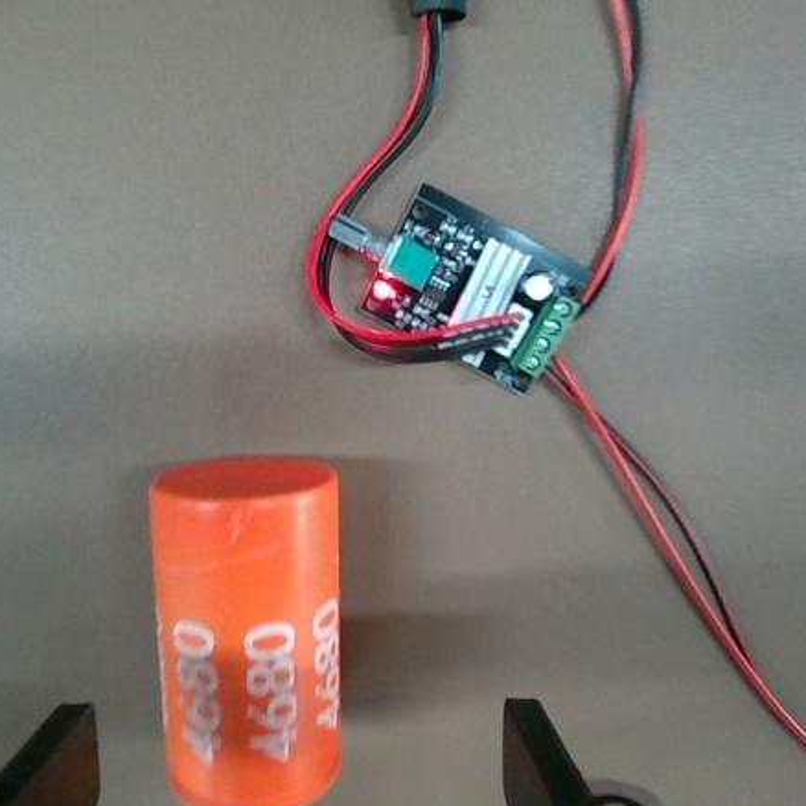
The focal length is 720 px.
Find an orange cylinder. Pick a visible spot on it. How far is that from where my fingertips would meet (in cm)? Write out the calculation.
Where the fingertips would meet: pixel (303, 719), depth ≈ 16.4 cm
Orange cylinder: pixel (245, 637), depth ≈ 15.7 cm
Forward = object depth - fingertip depth = 15.7 - 16.4 = -0.7 cm
Right of the fingertips ≈ -1.2 cm
Down from the fingertips ≈ -2.1 cm
Distance = sqrt(forward^2 + right^2 + down^2) = sqrt((-0.7)^2 + (-1.2)^2 + (-2.1)^2) = 2.5 cm
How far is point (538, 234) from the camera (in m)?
0.185
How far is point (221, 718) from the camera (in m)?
0.162
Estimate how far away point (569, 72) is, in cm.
17.7
